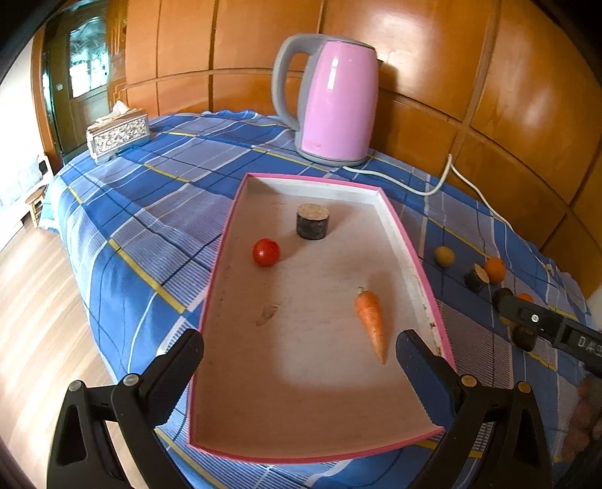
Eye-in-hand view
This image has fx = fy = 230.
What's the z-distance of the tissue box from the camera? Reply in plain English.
Along the camera's viewing axis, the tissue box is 0.375m out.
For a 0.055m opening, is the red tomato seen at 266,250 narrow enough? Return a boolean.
true
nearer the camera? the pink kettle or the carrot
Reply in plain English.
Measured from the camera, the closer of the pink kettle and the carrot is the carrot.
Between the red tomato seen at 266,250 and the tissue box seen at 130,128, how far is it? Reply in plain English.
The segment joining the tissue box seen at 130,128 and the red tomato seen at 266,250 has a length of 0.518m.
